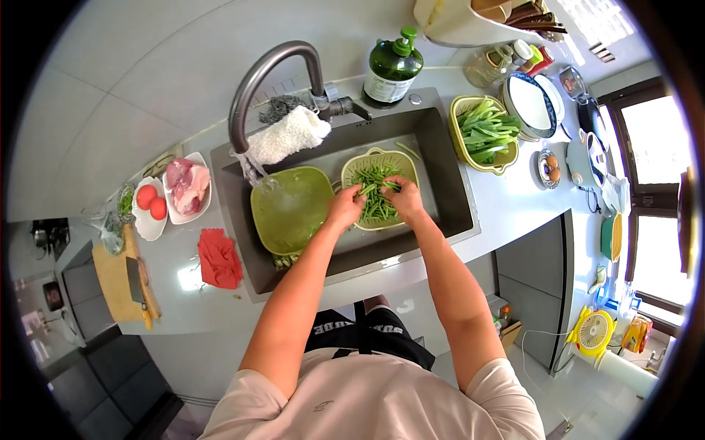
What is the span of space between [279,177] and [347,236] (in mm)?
291

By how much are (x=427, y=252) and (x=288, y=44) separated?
0.433 metres

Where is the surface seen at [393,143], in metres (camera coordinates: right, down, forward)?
(0.147, -0.272, 0.742)

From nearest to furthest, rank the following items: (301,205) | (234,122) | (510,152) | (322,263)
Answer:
(234,122), (322,263), (510,152), (301,205)

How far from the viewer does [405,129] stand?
75.0cm

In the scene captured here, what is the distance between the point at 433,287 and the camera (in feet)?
1.374

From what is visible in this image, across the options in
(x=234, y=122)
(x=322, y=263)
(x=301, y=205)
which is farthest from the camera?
(x=301, y=205)

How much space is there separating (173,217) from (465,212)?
0.802 meters

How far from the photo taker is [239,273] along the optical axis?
1.754 feet

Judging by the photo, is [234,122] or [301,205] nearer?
[234,122]

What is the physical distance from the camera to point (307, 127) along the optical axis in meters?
0.388

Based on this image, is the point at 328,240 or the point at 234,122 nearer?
the point at 234,122

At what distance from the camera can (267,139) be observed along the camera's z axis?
389mm

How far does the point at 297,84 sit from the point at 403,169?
43.8 cm

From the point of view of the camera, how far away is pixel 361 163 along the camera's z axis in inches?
27.48

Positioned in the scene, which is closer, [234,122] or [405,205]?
[234,122]

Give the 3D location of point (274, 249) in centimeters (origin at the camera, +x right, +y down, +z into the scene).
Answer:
(-22.6, 8.0, 64.0)

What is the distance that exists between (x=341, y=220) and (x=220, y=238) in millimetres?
335

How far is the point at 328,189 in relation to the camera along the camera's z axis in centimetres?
68.1

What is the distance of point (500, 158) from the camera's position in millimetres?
513

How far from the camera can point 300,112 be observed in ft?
1.249

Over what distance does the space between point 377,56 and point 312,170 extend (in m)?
0.378

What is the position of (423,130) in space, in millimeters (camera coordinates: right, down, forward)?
(242, -307, 684)
